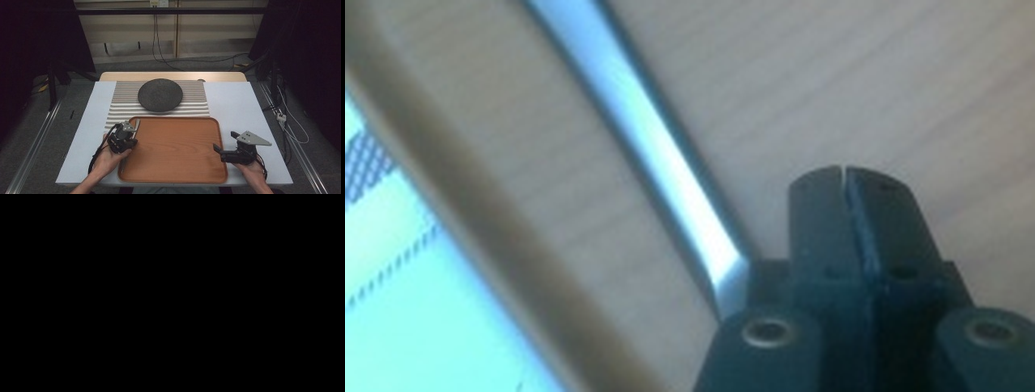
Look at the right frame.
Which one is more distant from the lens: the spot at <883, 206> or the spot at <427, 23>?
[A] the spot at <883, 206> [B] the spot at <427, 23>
B
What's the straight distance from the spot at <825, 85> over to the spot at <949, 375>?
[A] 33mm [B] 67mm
B
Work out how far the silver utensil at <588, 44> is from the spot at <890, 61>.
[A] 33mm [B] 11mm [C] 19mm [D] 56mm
D
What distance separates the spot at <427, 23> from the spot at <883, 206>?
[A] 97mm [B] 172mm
A
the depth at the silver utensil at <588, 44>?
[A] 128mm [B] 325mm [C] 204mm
A
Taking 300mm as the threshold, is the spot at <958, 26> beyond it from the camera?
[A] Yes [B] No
B
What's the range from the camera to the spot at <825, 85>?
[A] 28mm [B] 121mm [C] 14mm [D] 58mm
B
